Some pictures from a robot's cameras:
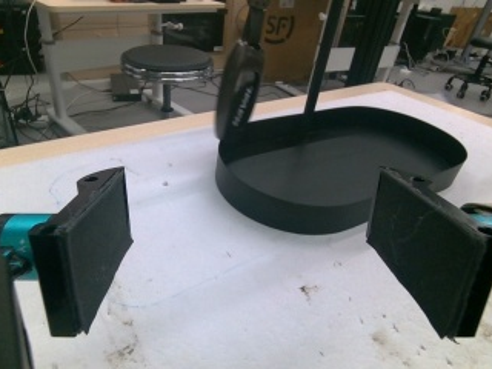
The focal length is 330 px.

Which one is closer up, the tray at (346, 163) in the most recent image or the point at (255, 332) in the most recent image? The point at (255, 332) in the most recent image, it seems.
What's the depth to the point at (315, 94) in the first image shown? It's 0.381 meters away.
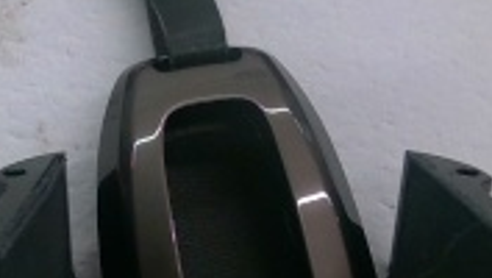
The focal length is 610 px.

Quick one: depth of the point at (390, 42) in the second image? 0.132 meters.
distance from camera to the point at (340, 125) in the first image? Depth: 0.455 meters.
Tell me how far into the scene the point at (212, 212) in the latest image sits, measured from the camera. 0.090 meters from the camera.
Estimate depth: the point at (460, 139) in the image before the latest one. Roughly 0.504 meters.
